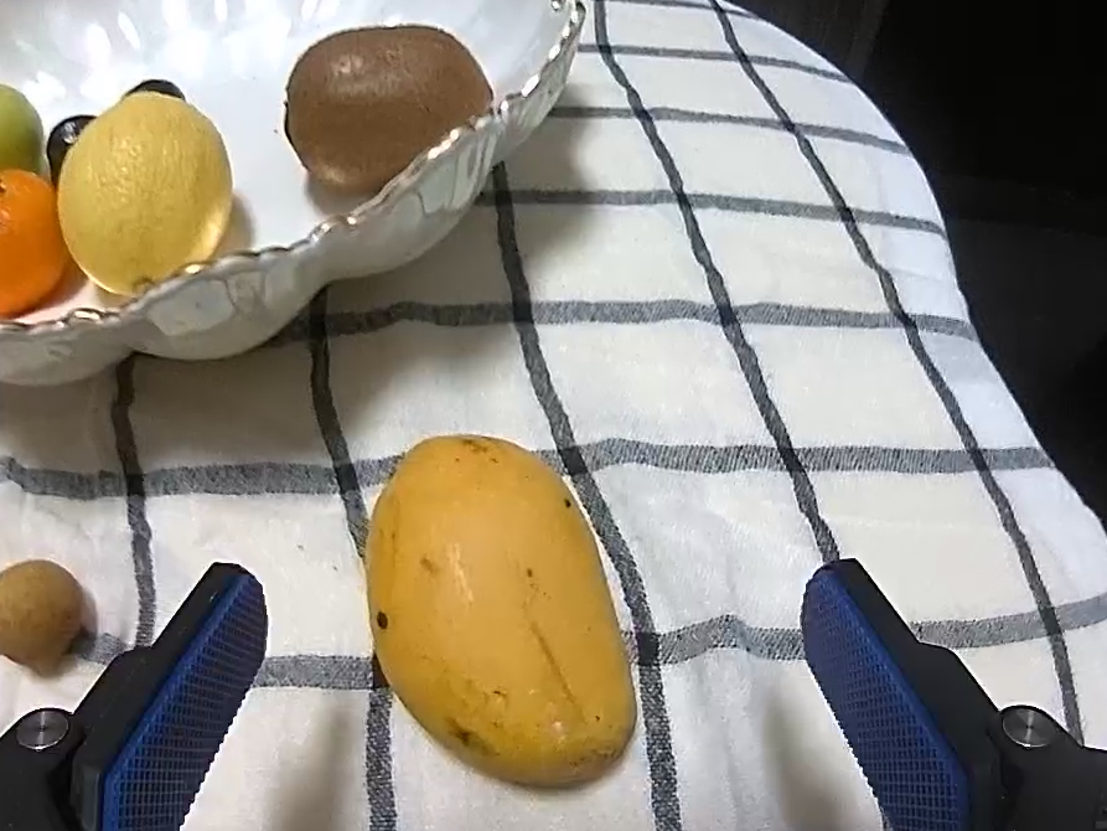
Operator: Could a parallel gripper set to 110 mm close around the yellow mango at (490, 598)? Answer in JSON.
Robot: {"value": true}
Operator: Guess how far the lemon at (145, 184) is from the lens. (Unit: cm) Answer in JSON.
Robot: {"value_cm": 18.3}
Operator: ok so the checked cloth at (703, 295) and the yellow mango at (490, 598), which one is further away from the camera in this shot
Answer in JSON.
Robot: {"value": "checked cloth"}
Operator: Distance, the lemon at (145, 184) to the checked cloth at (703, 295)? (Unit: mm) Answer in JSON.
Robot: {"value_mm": 167}
